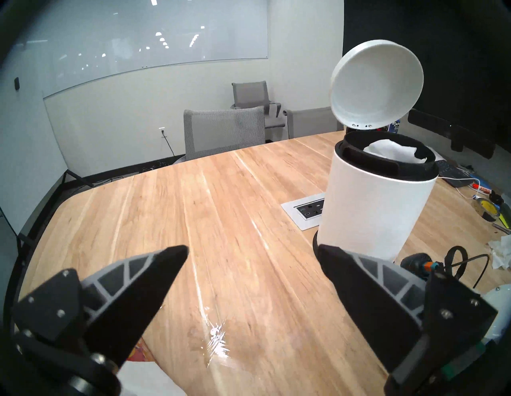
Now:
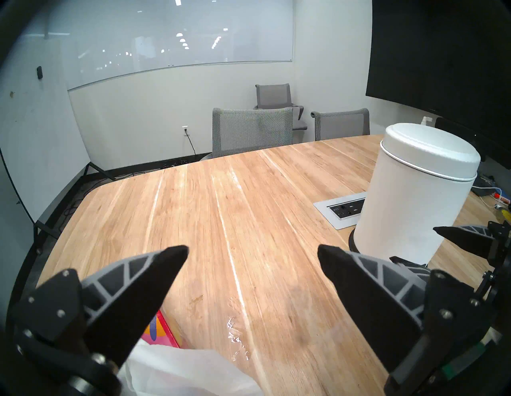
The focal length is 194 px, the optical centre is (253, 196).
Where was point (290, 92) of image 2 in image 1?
[267, 89]
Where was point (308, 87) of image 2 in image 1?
[285, 84]
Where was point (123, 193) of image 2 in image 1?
[93, 203]
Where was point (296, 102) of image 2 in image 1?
[273, 99]
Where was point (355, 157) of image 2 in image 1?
[326, 154]
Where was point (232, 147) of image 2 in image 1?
[205, 148]
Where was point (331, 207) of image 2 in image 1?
[298, 207]
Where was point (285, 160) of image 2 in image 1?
[256, 160]
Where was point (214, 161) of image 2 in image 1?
[185, 165]
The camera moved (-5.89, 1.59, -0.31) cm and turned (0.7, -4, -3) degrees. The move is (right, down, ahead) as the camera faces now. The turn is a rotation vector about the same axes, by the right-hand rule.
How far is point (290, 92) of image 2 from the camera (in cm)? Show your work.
In image 1: (267, 89)
Lens distortion: small
Corrected for the turn = (267, 89) rotated by (-0.7, 4, 3) degrees = (286, 92)
Parallax in x = 286 - 290 = -4 px, too small to triangulate
Estimated depth ≈ 253.8 cm
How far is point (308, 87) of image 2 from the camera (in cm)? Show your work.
In image 1: (285, 84)
Lens distortion: too large to triangulate
Estimated depth ≈ 217.3 cm
